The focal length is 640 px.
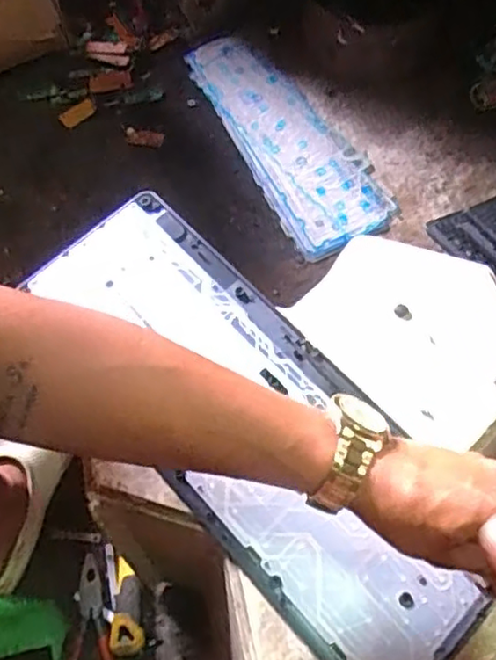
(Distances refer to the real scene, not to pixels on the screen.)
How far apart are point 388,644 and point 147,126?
73.6cm

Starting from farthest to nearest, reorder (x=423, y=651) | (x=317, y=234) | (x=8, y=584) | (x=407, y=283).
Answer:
(x=317, y=234)
(x=8, y=584)
(x=407, y=283)
(x=423, y=651)

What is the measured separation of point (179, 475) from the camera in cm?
51.5

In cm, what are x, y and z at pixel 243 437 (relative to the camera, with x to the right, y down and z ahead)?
(-0.2, 6.0, 37.7)

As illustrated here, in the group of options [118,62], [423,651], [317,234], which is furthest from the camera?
[118,62]

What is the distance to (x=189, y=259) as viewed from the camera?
0.58m

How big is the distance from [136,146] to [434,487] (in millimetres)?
703

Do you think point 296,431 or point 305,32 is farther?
point 305,32

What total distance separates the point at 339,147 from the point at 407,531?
0.65 meters

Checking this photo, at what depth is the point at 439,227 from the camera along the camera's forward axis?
0.78 m

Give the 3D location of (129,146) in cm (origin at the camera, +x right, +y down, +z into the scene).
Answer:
(-17.4, -27.0, 91.9)

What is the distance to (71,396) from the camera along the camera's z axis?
352mm

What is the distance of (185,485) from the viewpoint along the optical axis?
20.23 inches

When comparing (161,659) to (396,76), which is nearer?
(161,659)

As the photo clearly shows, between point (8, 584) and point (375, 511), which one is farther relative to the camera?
point (8, 584)

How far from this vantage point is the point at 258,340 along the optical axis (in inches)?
21.67

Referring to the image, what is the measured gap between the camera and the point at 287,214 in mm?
873

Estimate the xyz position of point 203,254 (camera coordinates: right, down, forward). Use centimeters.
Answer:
(-4.1, -7.0, 58.5)

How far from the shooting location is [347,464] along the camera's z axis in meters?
0.39

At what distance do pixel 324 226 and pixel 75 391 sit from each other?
577 millimetres

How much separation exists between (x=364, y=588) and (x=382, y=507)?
0.394 ft

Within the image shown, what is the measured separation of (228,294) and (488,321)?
23.1 centimetres

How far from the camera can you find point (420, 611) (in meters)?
0.47
